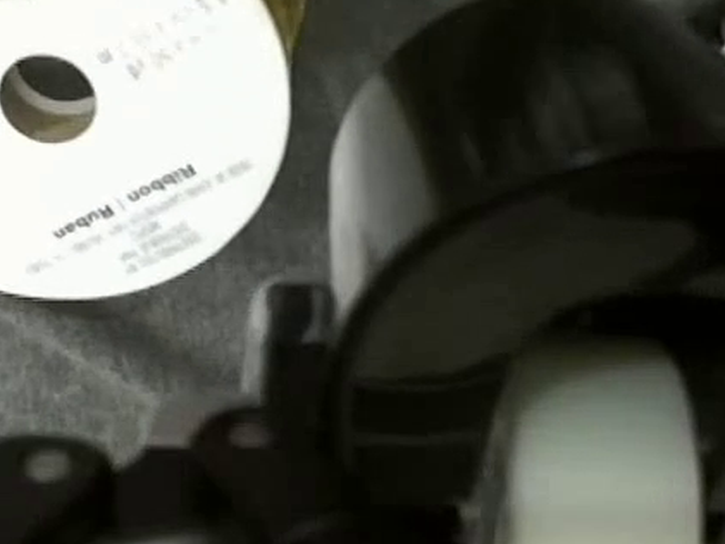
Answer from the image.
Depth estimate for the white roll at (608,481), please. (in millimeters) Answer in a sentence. From where the picture was taken, the white roll at (608,481) is about 149 millimeters away.
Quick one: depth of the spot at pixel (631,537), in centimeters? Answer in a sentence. The spot at pixel (631,537) appears at a camera distance of 14.8 centimeters.
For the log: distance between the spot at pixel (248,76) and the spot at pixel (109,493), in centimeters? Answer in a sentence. The Euclidean distance from the spot at pixel (248,76) to the spot at pixel (109,493) measures 15.2 centimeters.
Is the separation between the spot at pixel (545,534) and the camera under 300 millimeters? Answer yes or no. Yes
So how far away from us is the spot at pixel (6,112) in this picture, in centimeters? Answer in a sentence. The range from the camera to the spot at pixel (6,112) is 26.1 centimeters.
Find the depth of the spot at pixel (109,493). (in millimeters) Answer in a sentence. Along the camera's viewing axis, the spot at pixel (109,493) is 119 millimeters out.
